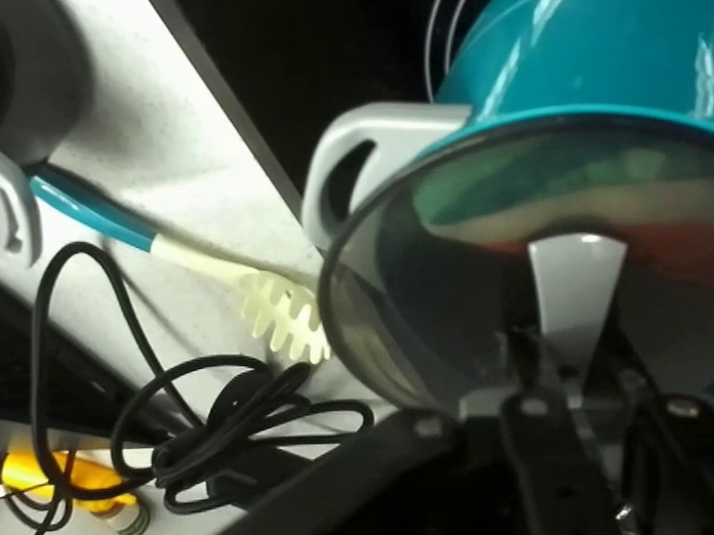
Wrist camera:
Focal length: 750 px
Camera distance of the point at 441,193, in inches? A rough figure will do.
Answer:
6
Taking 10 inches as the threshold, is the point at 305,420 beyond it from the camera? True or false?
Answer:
true
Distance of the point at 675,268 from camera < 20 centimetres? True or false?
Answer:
true
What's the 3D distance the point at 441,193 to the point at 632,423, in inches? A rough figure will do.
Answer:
2
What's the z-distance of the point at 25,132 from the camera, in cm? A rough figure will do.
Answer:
26
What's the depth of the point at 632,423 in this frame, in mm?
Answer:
128
